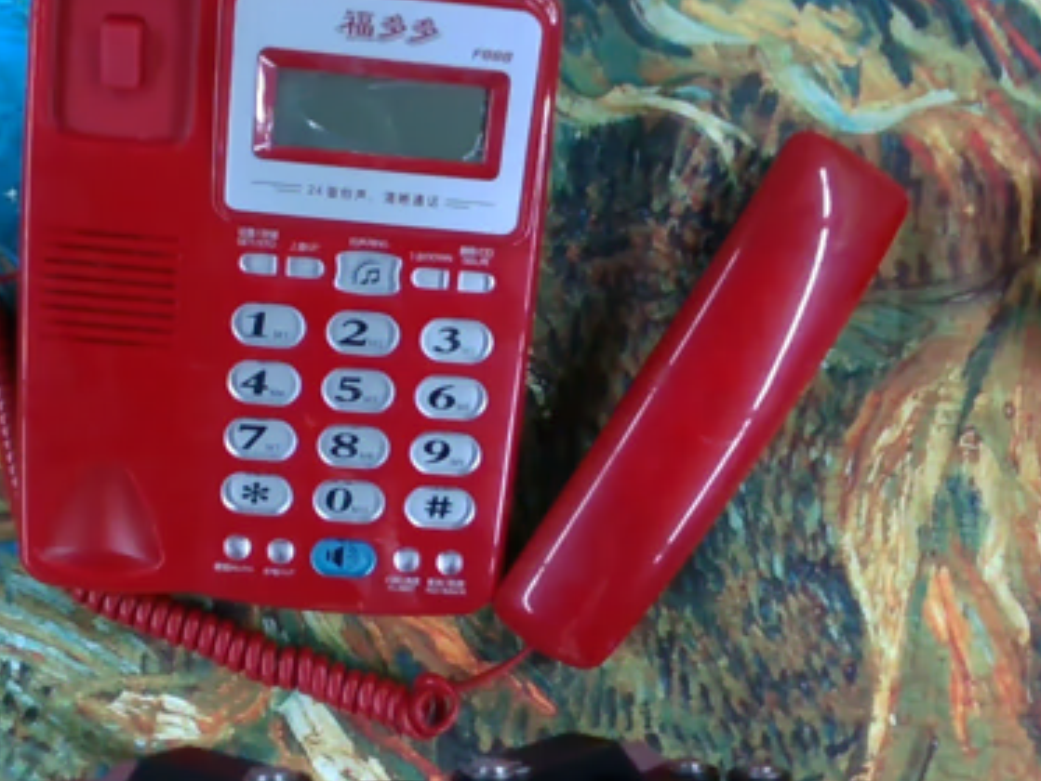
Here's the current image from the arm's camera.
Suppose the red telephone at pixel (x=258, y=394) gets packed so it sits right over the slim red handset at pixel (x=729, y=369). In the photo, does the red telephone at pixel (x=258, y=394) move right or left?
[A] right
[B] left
[A] right
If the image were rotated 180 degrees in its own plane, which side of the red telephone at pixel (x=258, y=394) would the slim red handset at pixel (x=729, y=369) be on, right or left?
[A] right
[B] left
[B] left
